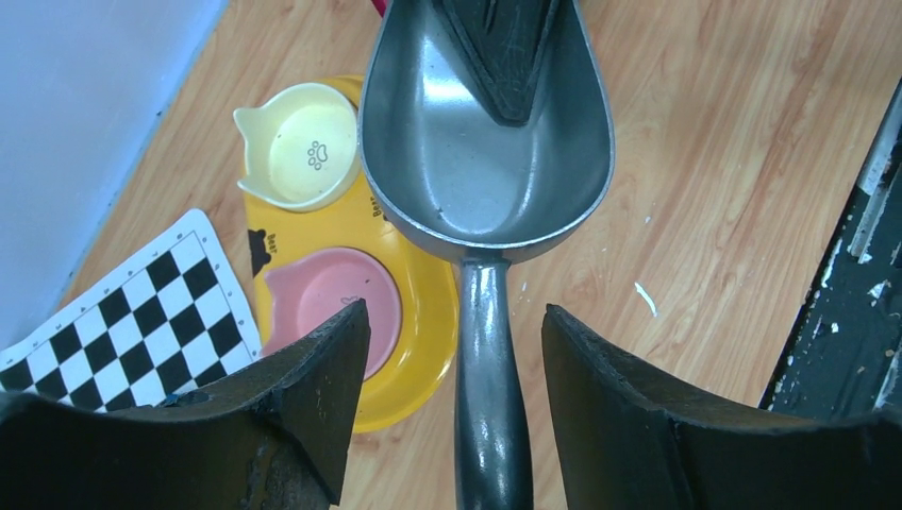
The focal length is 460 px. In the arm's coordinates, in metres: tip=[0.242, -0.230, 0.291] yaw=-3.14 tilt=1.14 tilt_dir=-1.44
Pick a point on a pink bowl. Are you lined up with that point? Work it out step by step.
Pink bowl: at (314, 286)
Where the gripper would land, going straight down: (537, 349)
Offset right in the image ≈ -0.212 m
Offset up in the image ≈ 0.059 m
Image right, in the arm's axes = (cos(yaw), sin(yaw)) = (cos(-3.14), sin(-3.14)) = (-1.000, -0.002)
Image up, in the arm's axes = (-sin(yaw), cos(yaw)) = (0.002, -1.000)
Move = offset right × image right + offset up × image up = -0.212 × (-1.000, -0.002) + 0.059 × (0.002, -1.000) = (0.212, -0.059) m
Goal = tip + move = (0.242, -0.230) + (0.212, -0.059) = (0.454, -0.289) m
Distance to move = √(0.212² + (-0.059)²) = 0.220 m
Lined up (within 0.02 m)? 0.220 ≥ 0.02, so no
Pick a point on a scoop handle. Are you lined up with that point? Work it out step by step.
Scoop handle: at (493, 457)
Where the gripper would land, going straight down: (537, 349)
Offset right in the image ≈ 0.016 m (measured in the arm's xy plane; from this camera angle, the point appears left of the landing spot)
Offset up in the image ≈ -0.040 m
Image right, in the arm's axes = (cos(yaw), sin(yaw)) = (cos(-3.14), sin(-3.14)) = (-1.000, -0.002)
Image up, in the arm's axes = (-sin(yaw), cos(yaw)) = (0.002, -1.000)
Move = offset right × image right + offset up × image up = 0.016 × (-1.000, -0.002) + (-0.040) × (0.002, -1.000) = (-0.016, 0.040) m
Goal = tip + move = (0.242, -0.230) + (-0.016, 0.040) = (0.226, -0.190) m
Distance to move = √((-0.016)² + 0.040²) = 0.043 m
Lined up (within 0.02 m)? 0.043 ≥ 0.02, so no
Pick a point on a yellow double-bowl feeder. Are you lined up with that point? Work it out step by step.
Yellow double-bowl feeder: at (333, 257)
Where the gripper would land, going straight down: (537, 349)
Offset right in the image ≈ -0.183 m
Offset up in the image ≈ 0.082 m
Image right, in the arm's axes = (cos(yaw), sin(yaw)) = (cos(-3.14), sin(-3.14)) = (-1.000, -0.002)
Image up, in the arm's axes = (-sin(yaw), cos(yaw)) = (0.002, -1.000)
Move = offset right × image right + offset up × image up = -0.183 × (-1.000, -0.002) + 0.082 × (0.002, -1.000) = (0.183, -0.082) m
Goal = tip + move = (0.242, -0.230) + (0.183, -0.082) = (0.425, -0.312) m
Distance to move = √(0.183² + (-0.082)²) = 0.201 m
Lined up (within 0.02 m)? 0.201 ≥ 0.02, so no
